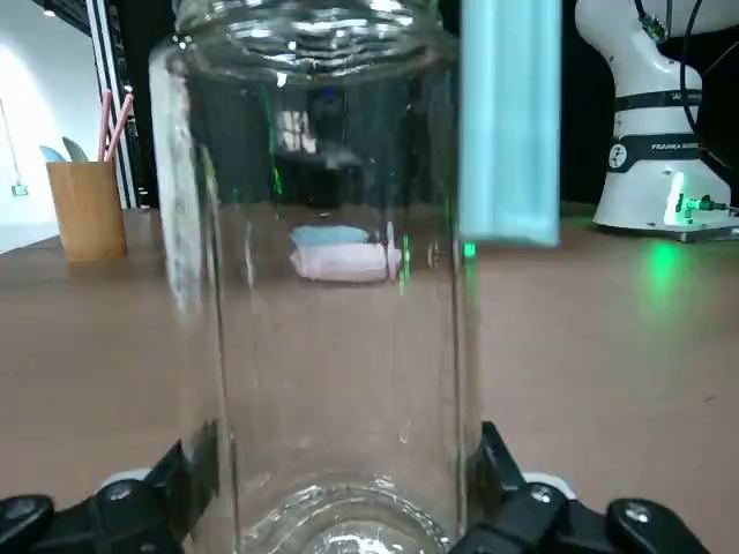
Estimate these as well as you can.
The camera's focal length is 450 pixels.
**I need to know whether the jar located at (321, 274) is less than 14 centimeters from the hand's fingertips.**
yes

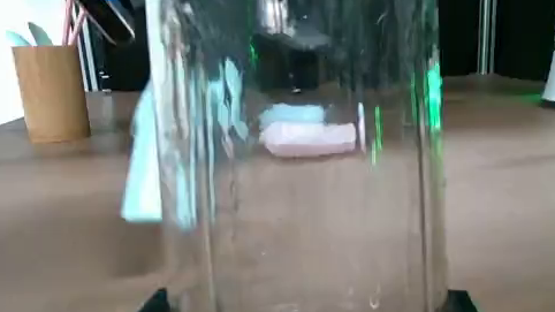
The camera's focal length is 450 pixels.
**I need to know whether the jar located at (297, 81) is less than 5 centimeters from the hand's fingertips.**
no

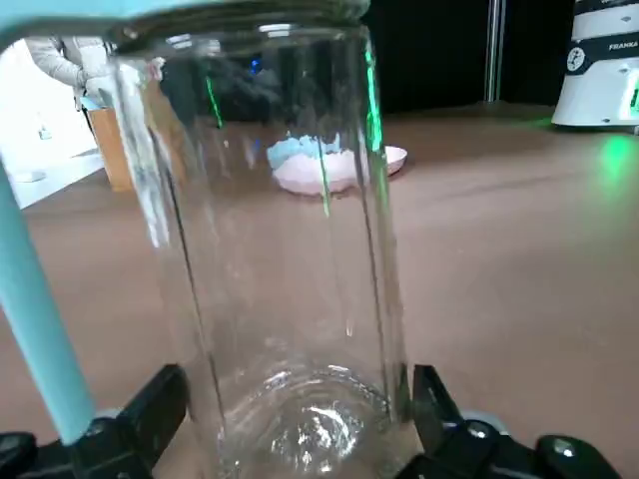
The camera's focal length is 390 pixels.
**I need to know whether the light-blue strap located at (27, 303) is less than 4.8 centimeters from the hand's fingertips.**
no

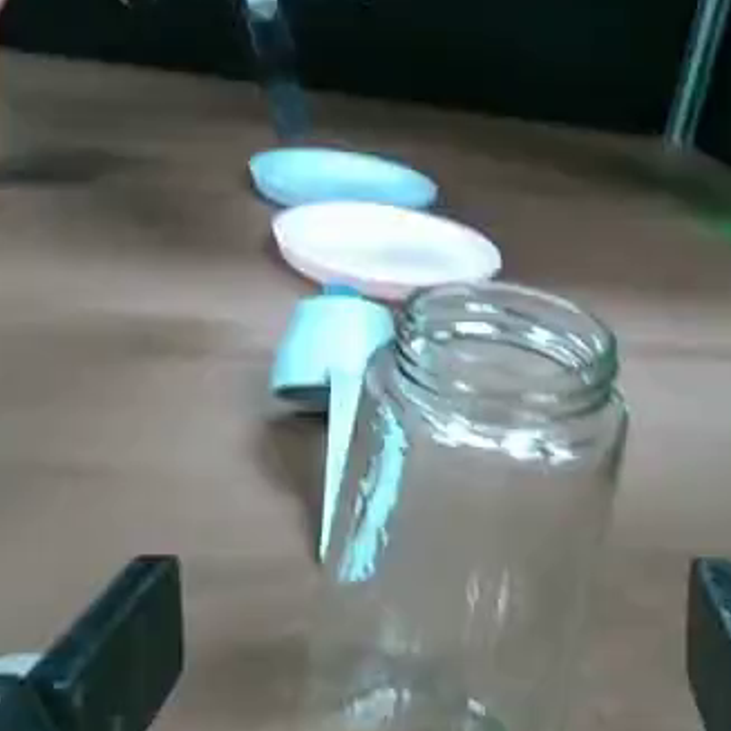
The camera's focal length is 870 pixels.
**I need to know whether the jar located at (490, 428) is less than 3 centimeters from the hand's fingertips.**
no

